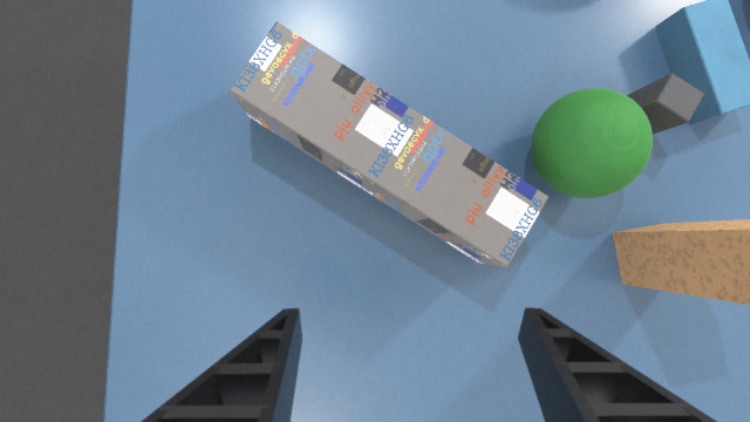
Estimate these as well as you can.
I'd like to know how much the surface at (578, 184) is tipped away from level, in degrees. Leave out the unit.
68
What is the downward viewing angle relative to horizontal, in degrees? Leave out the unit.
85
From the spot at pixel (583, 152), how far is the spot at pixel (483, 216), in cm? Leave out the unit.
7
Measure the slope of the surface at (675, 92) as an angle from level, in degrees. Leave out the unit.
0
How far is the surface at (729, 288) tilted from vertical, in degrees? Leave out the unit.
0
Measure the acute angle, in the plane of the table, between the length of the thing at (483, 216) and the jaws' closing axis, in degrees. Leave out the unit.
32
